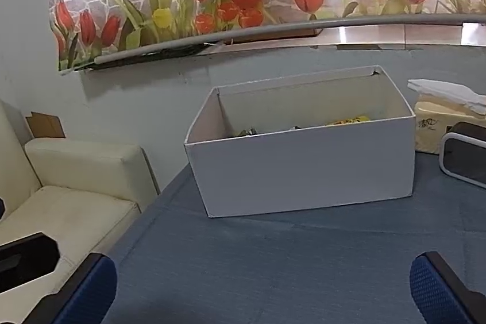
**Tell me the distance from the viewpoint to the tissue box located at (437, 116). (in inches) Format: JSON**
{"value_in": 19}

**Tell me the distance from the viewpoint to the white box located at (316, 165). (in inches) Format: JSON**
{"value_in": 17}

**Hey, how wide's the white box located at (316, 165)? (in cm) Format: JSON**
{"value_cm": 28}

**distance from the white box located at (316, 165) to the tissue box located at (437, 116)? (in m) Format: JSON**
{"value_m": 0.21}

